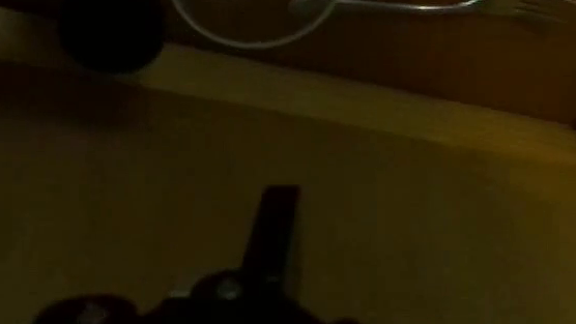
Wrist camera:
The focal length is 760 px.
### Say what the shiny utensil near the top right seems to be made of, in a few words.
Shiny metal

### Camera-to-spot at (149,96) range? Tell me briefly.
Approximately 416 mm.

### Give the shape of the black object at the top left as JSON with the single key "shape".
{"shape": "round"}

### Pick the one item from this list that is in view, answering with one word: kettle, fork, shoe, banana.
Fork

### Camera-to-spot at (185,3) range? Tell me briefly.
I'd estimate 426 mm.

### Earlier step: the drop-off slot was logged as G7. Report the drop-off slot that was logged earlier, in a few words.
Slot G7

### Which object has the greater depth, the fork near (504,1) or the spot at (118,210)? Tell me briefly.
The fork near (504,1) sits farther back.

